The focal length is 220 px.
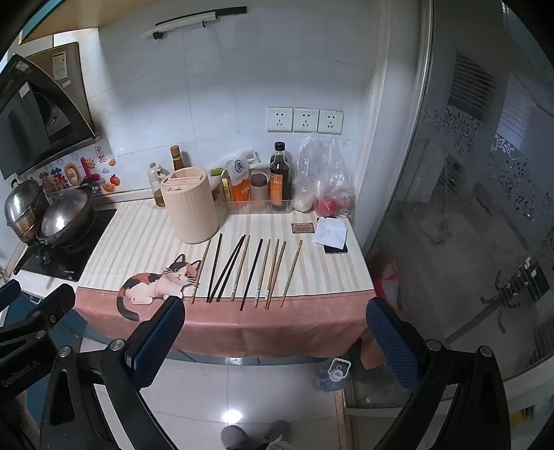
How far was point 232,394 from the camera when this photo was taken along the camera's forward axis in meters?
0.917

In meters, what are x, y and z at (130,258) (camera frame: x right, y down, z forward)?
(-0.499, 0.107, 0.617)

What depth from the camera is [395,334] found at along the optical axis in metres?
0.075

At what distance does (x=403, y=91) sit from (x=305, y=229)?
1.878ft

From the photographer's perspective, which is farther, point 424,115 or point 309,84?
point 309,84

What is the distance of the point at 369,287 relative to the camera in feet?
1.897

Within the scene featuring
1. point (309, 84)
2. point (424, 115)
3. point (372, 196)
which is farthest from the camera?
point (372, 196)

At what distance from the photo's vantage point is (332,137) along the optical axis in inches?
29.60

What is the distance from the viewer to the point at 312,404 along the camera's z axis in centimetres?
87.9

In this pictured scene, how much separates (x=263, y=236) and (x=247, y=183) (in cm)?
20.5

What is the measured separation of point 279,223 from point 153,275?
0.455m

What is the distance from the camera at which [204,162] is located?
0.789 m

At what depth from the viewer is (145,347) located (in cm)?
6.4

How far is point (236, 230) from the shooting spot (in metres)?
0.731

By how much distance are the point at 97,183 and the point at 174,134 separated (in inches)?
20.48

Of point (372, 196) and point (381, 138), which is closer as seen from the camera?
point (381, 138)

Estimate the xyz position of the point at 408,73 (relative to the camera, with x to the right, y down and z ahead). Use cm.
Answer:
(38.9, -46.6, 45.0)

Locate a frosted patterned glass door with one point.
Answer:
(488, 208)
